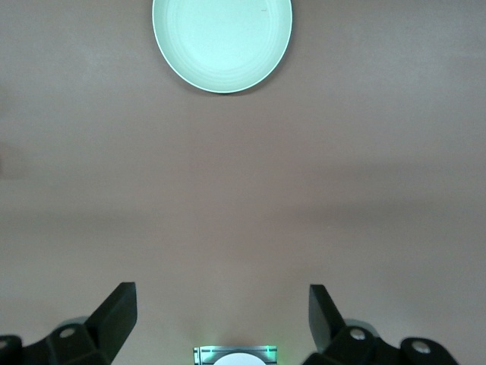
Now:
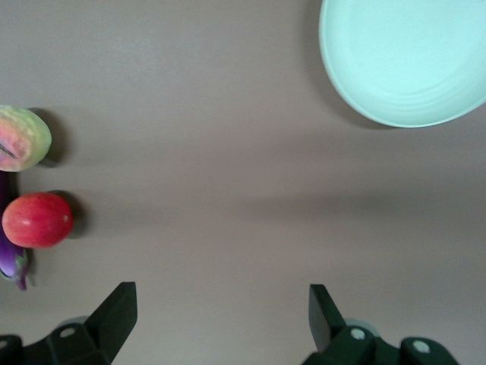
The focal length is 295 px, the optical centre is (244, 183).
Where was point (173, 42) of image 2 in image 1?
[55, 28]
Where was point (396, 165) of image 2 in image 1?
[223, 122]
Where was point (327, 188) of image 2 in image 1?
[176, 139]
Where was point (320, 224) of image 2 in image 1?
[174, 167]
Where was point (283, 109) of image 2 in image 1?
[139, 80]
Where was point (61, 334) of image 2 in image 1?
on the gripper
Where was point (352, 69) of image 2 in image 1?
[182, 51]
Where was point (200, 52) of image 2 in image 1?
[76, 36]
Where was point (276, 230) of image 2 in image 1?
[142, 172]
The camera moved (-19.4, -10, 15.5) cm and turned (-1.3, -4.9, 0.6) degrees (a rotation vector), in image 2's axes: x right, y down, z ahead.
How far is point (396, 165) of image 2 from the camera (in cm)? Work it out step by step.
Same point in image 1: (223, 122)
Lens distortion: small
With the camera's turn undone = (223, 122) rotated by (1.3, 4.9, -0.6) degrees = (248, 115)
Shift in x = 248 − 396 = -148 px
Pixels from centre = 248 − 244 = 4 px
Depth = (focal length × move right − pixels from centre × move ahead) / shift = (295 × (-19.4) − 4 × 15.5) / (-148) = (-5723 − 62) / (-148) = -5785 / (-148) = 39.1 cm
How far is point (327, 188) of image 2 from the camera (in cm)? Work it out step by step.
Same point in image 1: (176, 139)
Lens distortion: small
With the camera's turn undone = (176, 139) rotated by (1.3, 4.9, -0.6) degrees = (201, 133)
Shift in x = 201 − 327 = -126 px
Pixels from centre = 201 − 244 = -43 px
Depth = (focal length × move right − pixels from centre × move ahead) / shift = (295 × (-19.4) − (-43) × 15.5) / (-126) = (-5723 − (-666.5)) / (-126) = -5056.5 / (-126) = 40.1 cm
